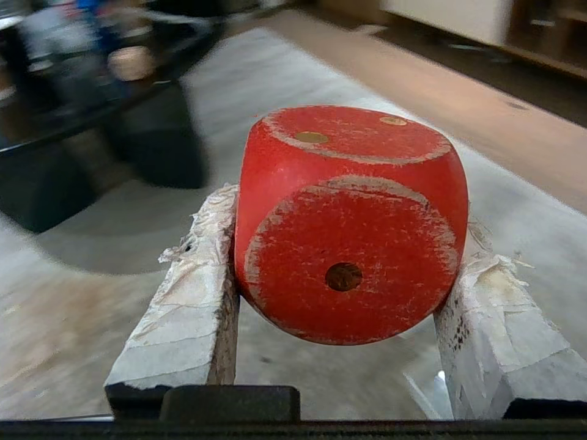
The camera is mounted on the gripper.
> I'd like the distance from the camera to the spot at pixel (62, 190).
115.2 centimeters.
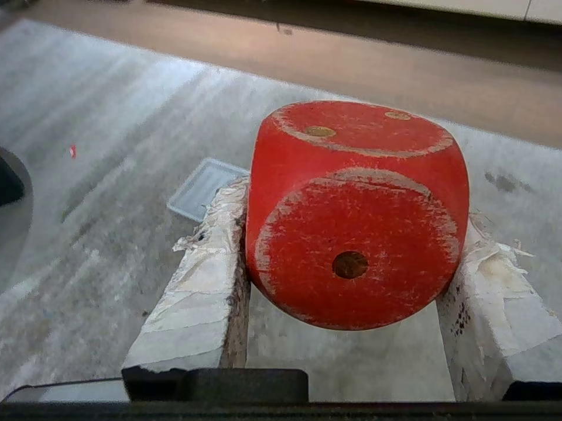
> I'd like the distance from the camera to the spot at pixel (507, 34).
116.5 centimeters.
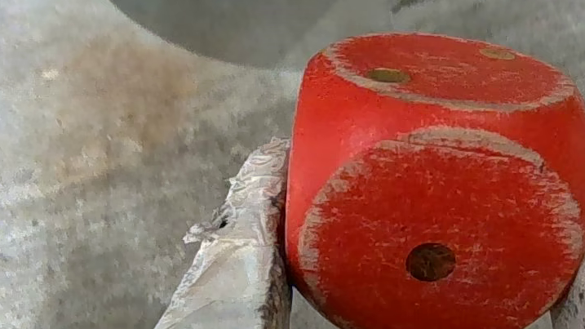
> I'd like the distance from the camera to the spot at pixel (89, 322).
75.0 centimeters.
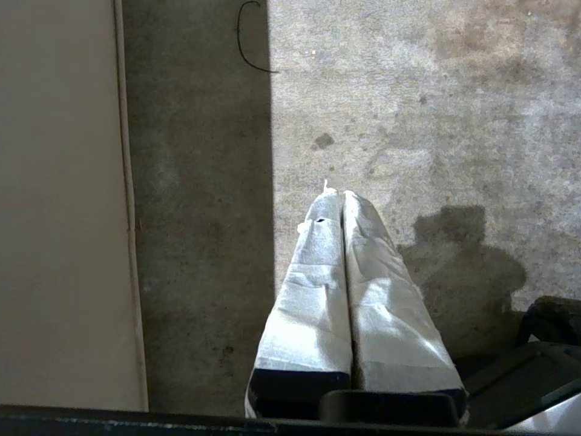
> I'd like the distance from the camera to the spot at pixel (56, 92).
26.5 centimeters.
